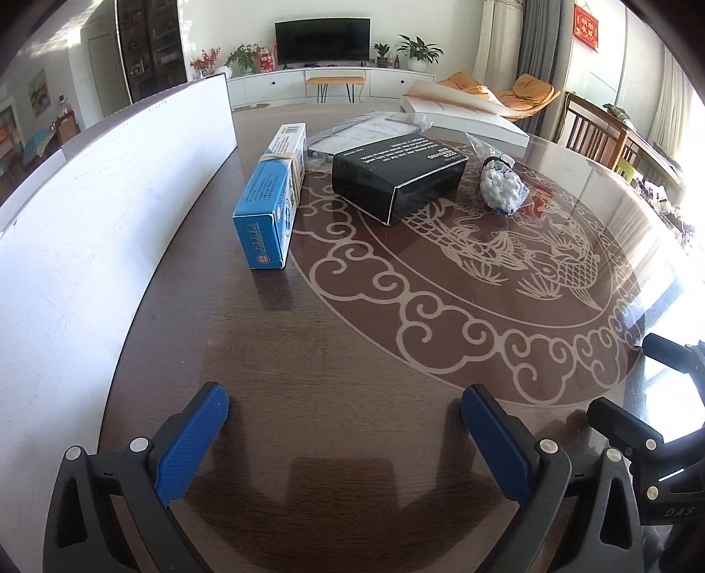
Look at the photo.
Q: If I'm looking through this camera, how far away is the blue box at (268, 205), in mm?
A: 128 mm
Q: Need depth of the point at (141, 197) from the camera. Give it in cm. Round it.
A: 13 cm
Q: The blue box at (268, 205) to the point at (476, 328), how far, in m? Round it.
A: 0.12 m
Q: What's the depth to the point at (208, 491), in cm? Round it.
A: 8 cm
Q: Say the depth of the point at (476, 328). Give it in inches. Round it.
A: 5 in
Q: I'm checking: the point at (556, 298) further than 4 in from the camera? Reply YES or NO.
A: YES
